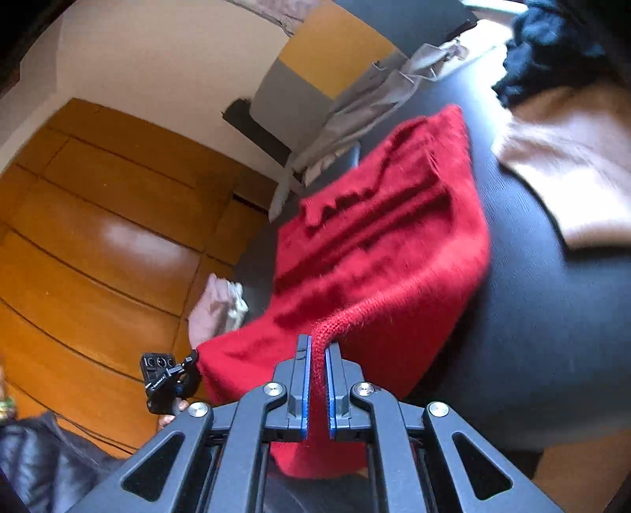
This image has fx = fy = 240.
viewer distance to the spot at pixel (302,351) = 105 millimetres.
estimated depth of the spot at pixel (191,289) = 1177 millimetres.
the spot at pixel (258,154) range from camera = 1507 millimetres.
more distant: the spot at pixel (307,390) or the spot at pixel (154,324) = The spot at pixel (154,324).
the spot at pixel (189,100) rearward offset from the spot at pixel (360,317) = 945 millimetres.
straight-line distance the spot at pixel (191,289) to the spot at pixel (360,317) = 1257 millimetres.
point-to-point distance the spot at pixel (307,390)–the spot at pixel (154,324) = 1241 millimetres.
